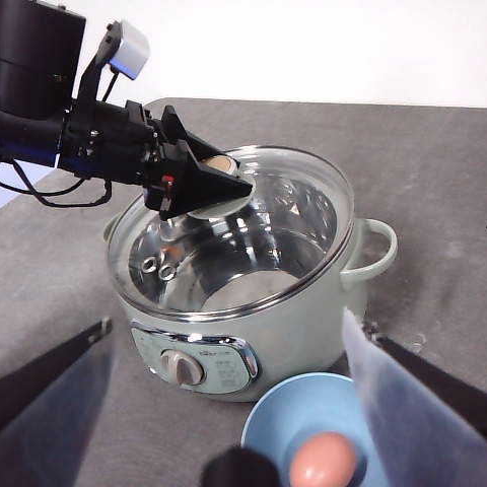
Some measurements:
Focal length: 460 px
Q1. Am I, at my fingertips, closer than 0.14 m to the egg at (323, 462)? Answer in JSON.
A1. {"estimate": false}

